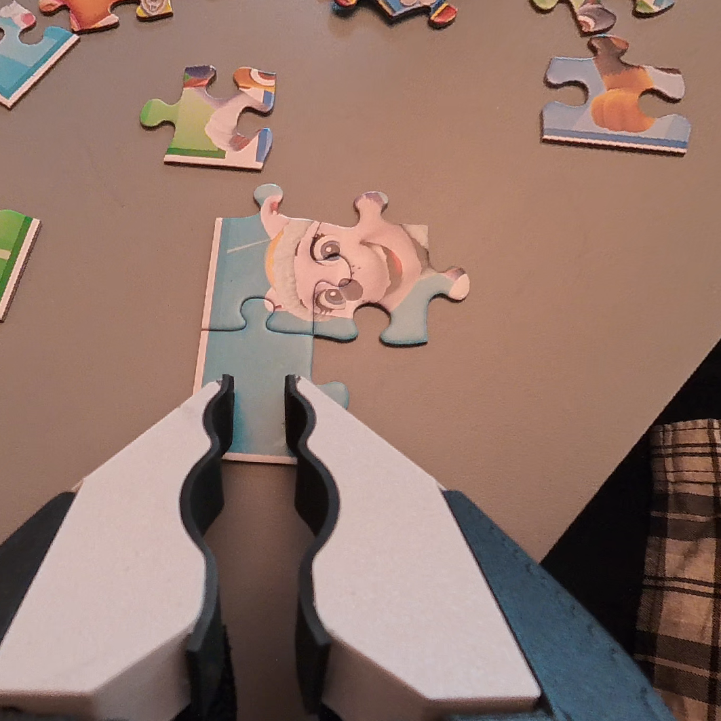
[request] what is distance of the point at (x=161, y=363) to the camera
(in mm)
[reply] 154 mm from the camera.
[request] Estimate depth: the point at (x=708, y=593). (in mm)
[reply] Estimated at 265 mm.
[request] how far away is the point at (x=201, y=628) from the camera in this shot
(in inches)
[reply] That's 2.5 in.
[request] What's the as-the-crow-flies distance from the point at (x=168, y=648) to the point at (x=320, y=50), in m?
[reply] approx 0.203 m
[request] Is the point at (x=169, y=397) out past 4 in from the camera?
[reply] yep
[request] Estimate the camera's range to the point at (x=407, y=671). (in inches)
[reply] It's about 2.5 in away.
